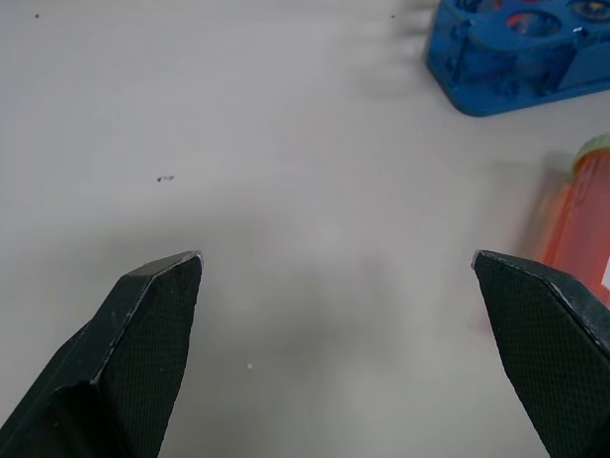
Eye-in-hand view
For pixel (412, 19) and pixel (327, 302), how much farther from the camera is the first, in inches? Just the number. -> 5
If you stretched a string from pixel (512, 355) straight to the red tube located at (579, 215), how long would it be, in inches? Just the number. -> 4
How far is pixel (573, 436) from pixel (412, 19), in inches? Just the number. -> 12
whats closer to the camera pixel (481, 31) or the red tube located at (579, 215) -> red tube located at (579, 215)
